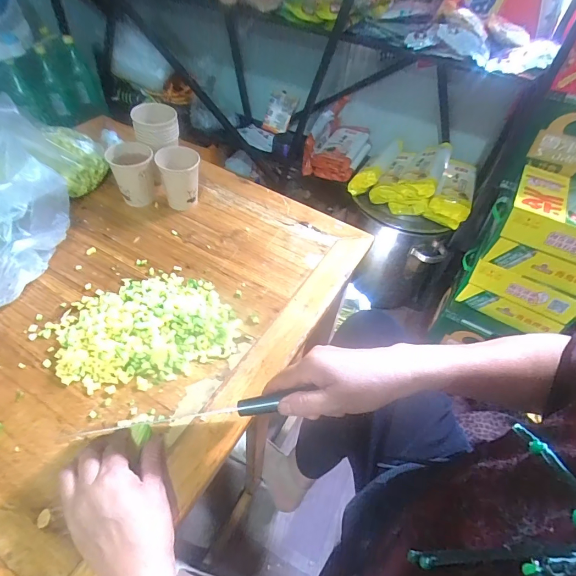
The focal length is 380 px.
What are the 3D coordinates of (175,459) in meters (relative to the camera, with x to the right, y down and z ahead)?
(-0.121, 0.184, 0.406)

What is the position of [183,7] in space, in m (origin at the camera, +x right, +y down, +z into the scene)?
(-0.336, -0.903, 1.218)

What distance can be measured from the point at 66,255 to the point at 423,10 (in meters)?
1.039

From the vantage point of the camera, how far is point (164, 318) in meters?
0.479

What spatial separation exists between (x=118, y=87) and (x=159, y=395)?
146.2 cm

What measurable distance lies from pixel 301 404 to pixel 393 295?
1105 mm

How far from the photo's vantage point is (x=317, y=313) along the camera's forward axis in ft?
1.792

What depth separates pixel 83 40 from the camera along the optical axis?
136.2cm

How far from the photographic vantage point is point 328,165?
1201 millimetres

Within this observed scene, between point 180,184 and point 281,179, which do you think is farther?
point 281,179

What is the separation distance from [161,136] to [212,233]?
0.188 meters

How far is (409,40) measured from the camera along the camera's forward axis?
93.9 centimetres

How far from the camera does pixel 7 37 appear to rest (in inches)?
40.23

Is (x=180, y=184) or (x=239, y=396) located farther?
(x=180, y=184)

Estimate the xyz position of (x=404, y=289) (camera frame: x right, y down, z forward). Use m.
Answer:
(0.420, 0.005, 1.366)

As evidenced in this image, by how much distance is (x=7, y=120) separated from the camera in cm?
53.8

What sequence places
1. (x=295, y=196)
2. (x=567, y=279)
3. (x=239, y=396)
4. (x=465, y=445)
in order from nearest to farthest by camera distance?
1. (x=239, y=396)
2. (x=465, y=445)
3. (x=567, y=279)
4. (x=295, y=196)

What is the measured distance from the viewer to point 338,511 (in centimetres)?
96.8

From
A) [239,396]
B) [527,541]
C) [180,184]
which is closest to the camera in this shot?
[527,541]

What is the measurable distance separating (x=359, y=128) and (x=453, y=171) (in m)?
0.358

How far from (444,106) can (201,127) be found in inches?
32.02

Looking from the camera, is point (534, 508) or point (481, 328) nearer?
point (534, 508)

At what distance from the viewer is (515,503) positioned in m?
0.246
